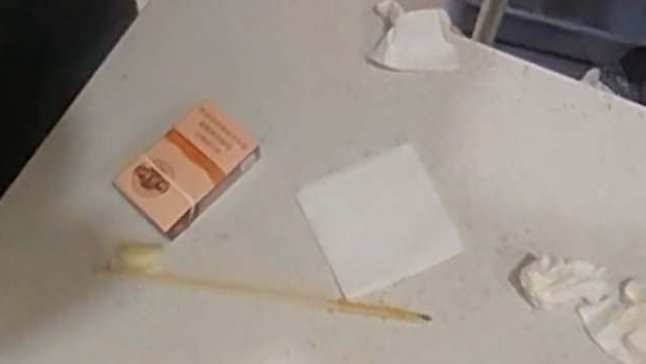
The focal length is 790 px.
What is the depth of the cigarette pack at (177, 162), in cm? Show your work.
Edges: (139, 212), (234, 121)
Real span ~ 9.5 cm
Span in the image = sqrt((234 - 139)**2 + (212 - 121)**2) = 132 px
Depth = focal length * real span / span in the image = 790 * 9.5 / 132 = 56.9 cm
